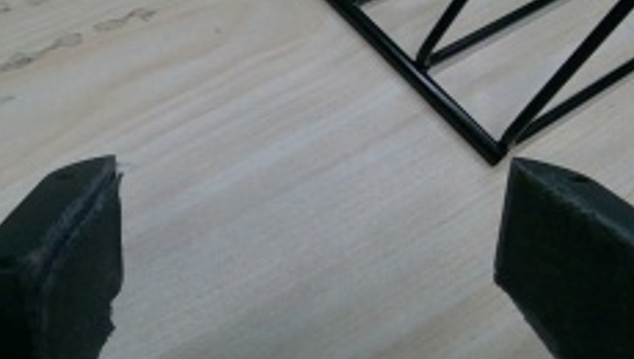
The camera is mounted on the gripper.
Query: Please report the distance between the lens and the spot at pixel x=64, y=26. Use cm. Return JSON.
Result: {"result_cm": 17.6}
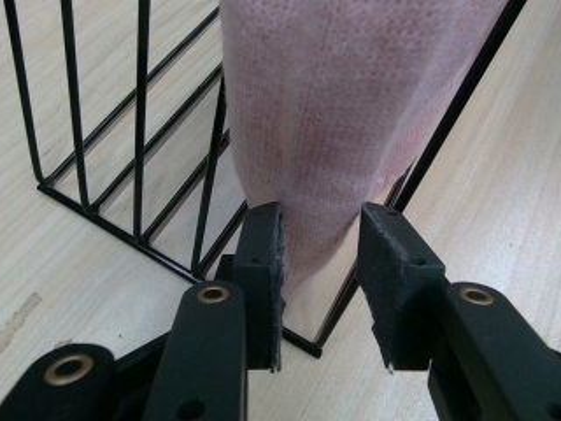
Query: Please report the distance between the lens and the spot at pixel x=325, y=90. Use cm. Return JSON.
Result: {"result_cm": 9.4}
